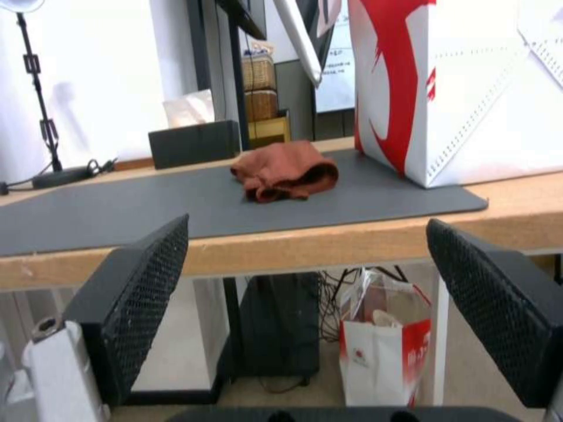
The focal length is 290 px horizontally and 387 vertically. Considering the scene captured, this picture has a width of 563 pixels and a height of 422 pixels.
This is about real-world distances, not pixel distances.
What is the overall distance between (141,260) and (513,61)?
1.111ft

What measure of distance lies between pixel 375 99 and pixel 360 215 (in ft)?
0.618

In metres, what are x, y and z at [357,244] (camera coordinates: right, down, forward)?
(0.061, 0.019, 0.233)

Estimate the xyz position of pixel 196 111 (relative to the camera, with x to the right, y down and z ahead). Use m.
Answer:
(-0.234, -0.209, 0.774)

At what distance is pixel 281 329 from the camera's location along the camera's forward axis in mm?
1306

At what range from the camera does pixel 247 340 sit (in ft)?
4.226

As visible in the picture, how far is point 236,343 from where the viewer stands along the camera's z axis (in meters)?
1.210

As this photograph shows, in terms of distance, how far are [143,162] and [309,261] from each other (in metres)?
0.814

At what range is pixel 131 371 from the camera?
0.265 feet

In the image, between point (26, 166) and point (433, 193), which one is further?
point (26, 166)

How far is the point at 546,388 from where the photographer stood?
0.239 feet

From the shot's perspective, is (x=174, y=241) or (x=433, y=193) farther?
(x=433, y=193)

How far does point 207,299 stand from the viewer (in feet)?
3.702

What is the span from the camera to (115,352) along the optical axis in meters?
0.074

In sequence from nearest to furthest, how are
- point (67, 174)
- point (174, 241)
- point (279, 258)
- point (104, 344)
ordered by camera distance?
point (104, 344)
point (174, 241)
point (279, 258)
point (67, 174)

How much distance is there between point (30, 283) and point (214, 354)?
0.957m

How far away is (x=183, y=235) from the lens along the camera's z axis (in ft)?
0.387

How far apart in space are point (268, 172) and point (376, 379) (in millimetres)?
818

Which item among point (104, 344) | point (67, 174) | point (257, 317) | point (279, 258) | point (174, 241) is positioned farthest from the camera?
point (257, 317)

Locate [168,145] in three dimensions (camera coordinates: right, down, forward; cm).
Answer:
(-30.8, -13.8, 76.8)

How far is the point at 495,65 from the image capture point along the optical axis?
0.882 ft

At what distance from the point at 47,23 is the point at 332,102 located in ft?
6.256

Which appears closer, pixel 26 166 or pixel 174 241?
pixel 174 241
